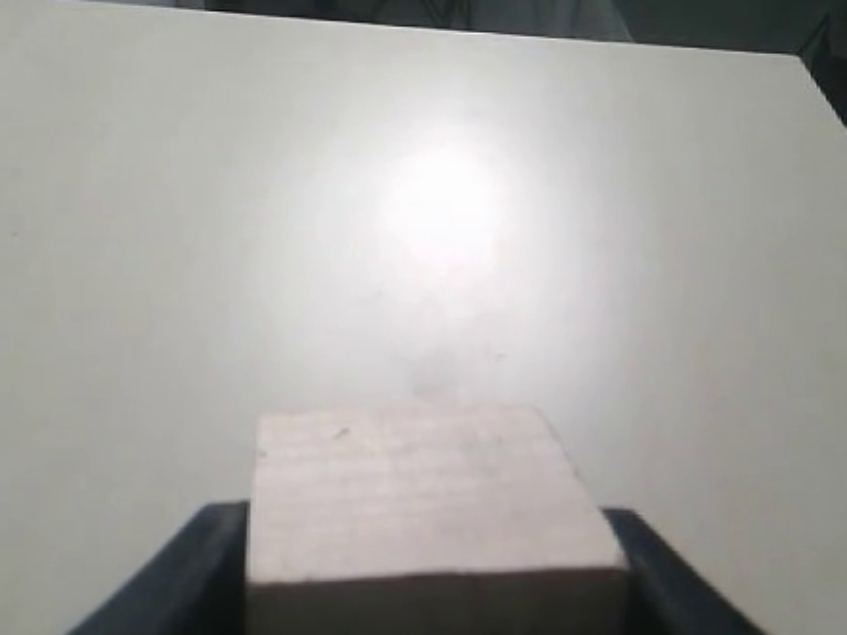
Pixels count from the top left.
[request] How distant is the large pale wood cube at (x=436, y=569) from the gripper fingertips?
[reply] I'd put it at 0.023 m.
